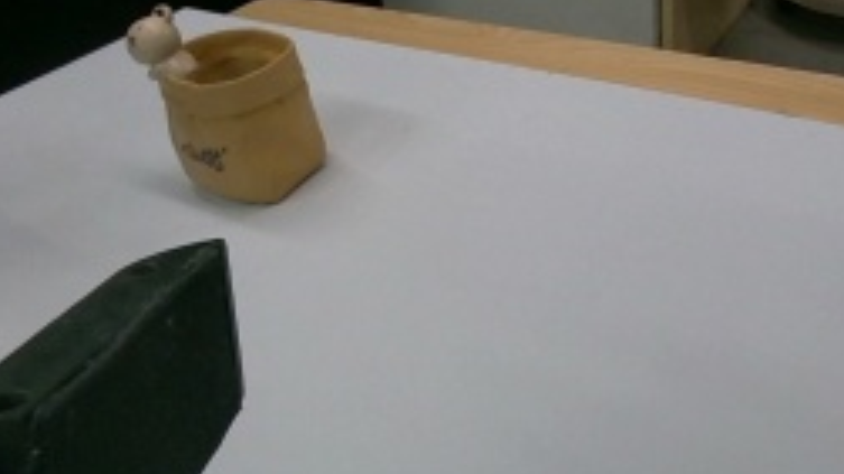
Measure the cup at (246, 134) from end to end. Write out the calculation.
Physical span ~ 10.2 cm
Endpoints: (216, 31), (266, 202)
Span in the image = sqrt((266 - 216)**2 + (202 - 31)**2) = 178 px
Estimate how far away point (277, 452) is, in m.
0.272
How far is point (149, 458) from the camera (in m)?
0.071
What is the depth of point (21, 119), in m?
0.543
